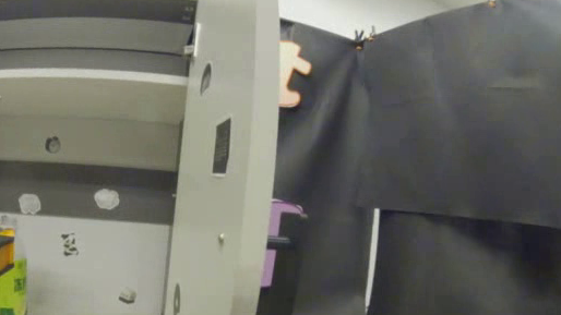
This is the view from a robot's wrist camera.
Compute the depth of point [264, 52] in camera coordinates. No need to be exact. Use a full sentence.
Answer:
From the lens, point [264, 52] is about 20 centimetres away.
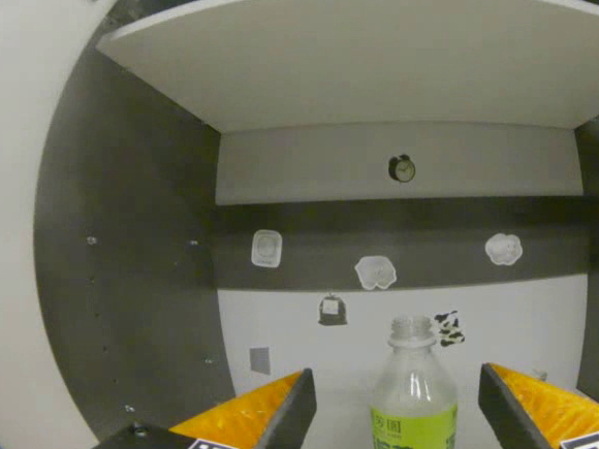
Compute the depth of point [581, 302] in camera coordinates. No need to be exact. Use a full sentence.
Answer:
From the lens, point [581, 302] is about 30 centimetres away.
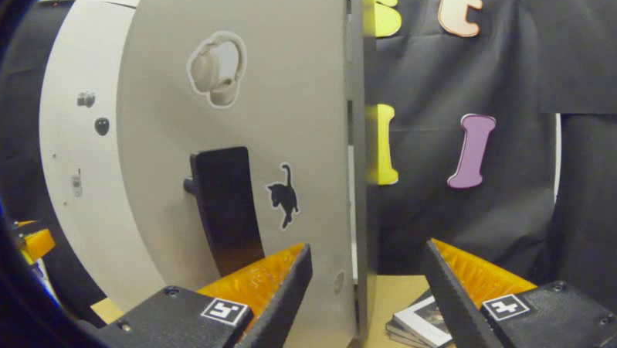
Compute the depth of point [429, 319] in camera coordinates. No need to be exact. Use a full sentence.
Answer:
From the lens, point [429, 319] is about 44 centimetres away.
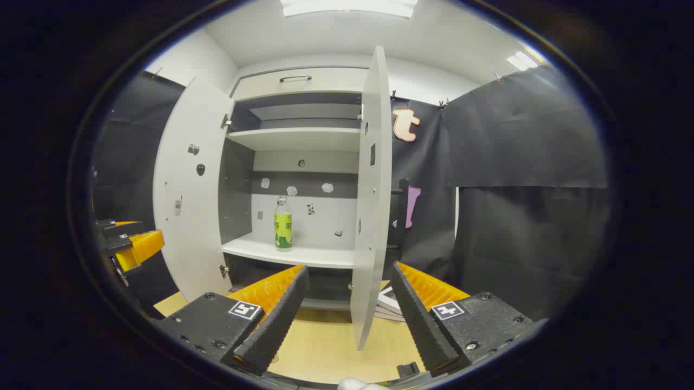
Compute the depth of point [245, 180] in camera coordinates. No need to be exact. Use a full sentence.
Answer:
From the lens, point [245, 180] is about 67 centimetres away.
